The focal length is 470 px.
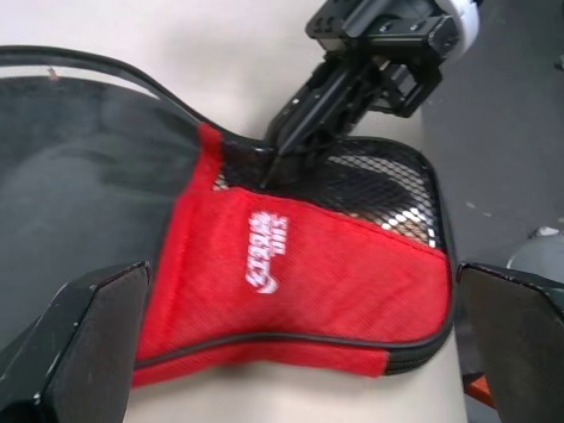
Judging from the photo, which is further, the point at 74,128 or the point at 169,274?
the point at 74,128

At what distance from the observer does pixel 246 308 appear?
0.620 feet

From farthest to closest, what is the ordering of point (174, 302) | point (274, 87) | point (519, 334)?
1. point (274, 87)
2. point (174, 302)
3. point (519, 334)

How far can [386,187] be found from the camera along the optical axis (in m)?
0.250

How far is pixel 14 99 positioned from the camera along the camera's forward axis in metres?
0.237

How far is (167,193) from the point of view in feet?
0.740

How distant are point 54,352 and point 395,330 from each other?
0.524 feet

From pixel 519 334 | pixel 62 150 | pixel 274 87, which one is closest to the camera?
pixel 519 334

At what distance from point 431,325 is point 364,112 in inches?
4.13

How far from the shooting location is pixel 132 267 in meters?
0.095

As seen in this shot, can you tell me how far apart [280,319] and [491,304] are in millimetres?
110

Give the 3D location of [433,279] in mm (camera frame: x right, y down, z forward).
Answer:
(70, 32, 218)

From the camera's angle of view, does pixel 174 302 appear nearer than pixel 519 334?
No

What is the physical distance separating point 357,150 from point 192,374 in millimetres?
150

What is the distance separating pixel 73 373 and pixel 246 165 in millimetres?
185

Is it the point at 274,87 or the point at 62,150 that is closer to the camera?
the point at 62,150

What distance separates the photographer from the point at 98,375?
0.070 m

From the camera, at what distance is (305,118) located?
226 mm

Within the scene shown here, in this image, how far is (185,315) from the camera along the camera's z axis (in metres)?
0.183

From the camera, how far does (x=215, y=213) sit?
0.706 feet

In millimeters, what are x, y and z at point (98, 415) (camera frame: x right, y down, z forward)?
(-28, 31, 69)

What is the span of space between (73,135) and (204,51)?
0.128m

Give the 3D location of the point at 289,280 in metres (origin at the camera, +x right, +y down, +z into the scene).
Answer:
(0.003, 0.030, 0.201)
